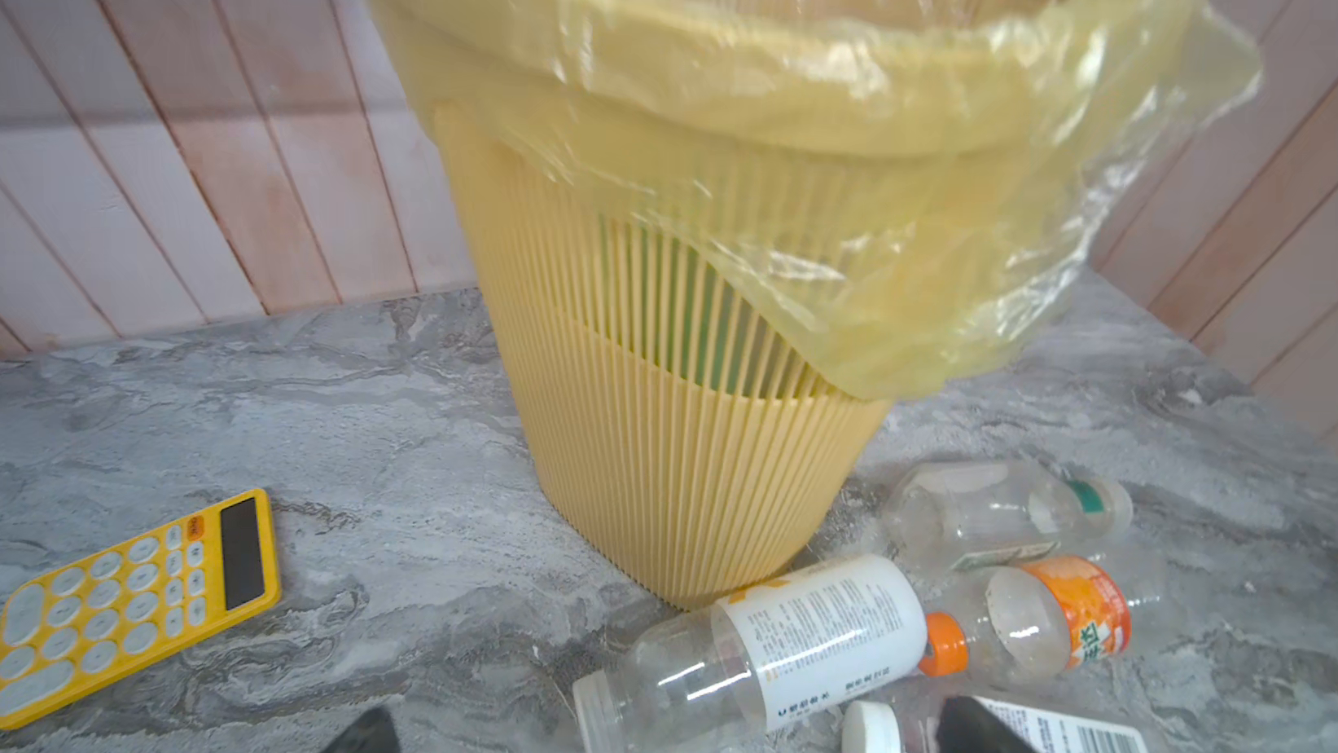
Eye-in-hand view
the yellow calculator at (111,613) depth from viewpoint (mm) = 310
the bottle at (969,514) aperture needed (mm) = 63
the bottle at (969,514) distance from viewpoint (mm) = 328
